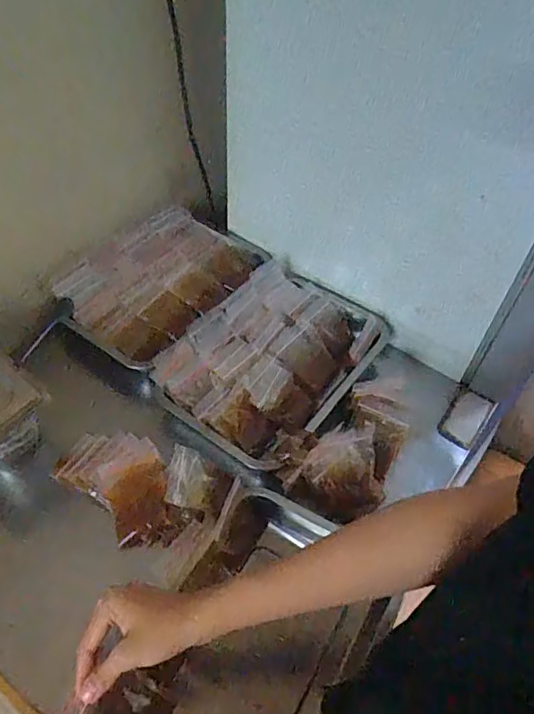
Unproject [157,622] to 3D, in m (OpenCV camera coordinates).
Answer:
(-0.091, 0.221, 0.442)

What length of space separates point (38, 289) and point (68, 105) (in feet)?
0.943

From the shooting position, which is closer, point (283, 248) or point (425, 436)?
point (425, 436)

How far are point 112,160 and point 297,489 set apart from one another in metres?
0.620

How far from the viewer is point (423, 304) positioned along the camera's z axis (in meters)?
0.738

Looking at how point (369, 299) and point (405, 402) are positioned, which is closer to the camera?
point (405, 402)

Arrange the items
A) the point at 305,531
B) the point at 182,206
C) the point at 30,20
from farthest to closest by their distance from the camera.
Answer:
the point at 182,206 → the point at 30,20 → the point at 305,531

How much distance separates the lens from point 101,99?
794 mm

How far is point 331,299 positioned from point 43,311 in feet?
1.371

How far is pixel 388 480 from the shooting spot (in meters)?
0.650

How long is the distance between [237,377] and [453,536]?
1.195 ft

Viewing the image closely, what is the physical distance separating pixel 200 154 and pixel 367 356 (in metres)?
0.411

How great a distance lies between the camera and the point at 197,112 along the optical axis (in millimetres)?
771

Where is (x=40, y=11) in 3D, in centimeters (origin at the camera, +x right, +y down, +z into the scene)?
(-28.4, -43.3, 67.8)

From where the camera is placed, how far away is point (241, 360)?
2.424 feet

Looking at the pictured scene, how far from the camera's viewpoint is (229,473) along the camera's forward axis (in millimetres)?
633

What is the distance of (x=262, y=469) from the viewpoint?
2.097ft

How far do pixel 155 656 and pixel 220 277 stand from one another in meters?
0.557

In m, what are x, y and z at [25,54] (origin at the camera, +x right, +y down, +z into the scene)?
(-0.334, -0.418, 0.747)

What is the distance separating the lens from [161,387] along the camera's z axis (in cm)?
69.1

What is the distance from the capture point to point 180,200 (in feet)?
3.076

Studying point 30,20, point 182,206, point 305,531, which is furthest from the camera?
point 182,206

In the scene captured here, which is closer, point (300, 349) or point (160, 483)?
point (160, 483)
